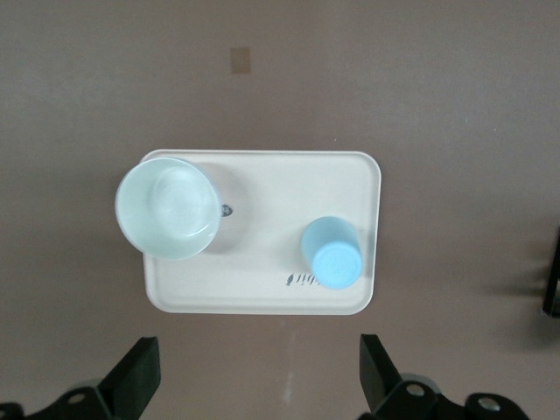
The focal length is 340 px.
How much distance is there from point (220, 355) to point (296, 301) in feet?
0.449

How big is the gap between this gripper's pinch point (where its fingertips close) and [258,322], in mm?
323

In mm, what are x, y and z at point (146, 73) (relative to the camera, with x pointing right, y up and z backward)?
(-164, 169, -405)

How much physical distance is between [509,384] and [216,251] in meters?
0.468

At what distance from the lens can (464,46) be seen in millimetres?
398

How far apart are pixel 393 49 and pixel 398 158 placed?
0.129 m

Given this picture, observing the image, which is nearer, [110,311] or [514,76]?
[514,76]

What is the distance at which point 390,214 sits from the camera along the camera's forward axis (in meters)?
0.442

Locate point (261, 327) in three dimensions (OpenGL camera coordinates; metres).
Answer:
(-0.030, -0.160, -0.475)

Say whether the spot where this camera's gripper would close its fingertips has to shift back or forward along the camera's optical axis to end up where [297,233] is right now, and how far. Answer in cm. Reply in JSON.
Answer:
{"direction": "forward", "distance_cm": 28.1}

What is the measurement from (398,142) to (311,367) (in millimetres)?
334

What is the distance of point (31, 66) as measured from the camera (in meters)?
0.403

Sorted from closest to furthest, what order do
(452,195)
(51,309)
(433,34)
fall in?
(433,34)
(452,195)
(51,309)

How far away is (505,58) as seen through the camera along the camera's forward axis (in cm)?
40.0

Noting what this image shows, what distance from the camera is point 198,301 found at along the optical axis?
466mm

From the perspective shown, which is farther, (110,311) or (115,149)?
(110,311)

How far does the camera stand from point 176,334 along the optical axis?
18.79 inches

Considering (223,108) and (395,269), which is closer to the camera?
(223,108)

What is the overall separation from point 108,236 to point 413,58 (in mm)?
445

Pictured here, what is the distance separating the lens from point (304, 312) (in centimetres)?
46.8

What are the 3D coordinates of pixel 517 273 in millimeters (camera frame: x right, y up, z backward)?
(320, -81, -458)

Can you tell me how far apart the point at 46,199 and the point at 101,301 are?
154 millimetres

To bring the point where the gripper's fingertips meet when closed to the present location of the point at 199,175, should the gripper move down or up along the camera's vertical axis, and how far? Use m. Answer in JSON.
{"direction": "up", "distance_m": 0.107}

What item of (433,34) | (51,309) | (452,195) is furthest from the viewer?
(51,309)

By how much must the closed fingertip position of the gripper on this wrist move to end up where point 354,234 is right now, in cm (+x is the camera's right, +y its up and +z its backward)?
(10.0, 3.6, -25.9)

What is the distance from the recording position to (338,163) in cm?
42.6

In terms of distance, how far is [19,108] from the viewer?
0.414m
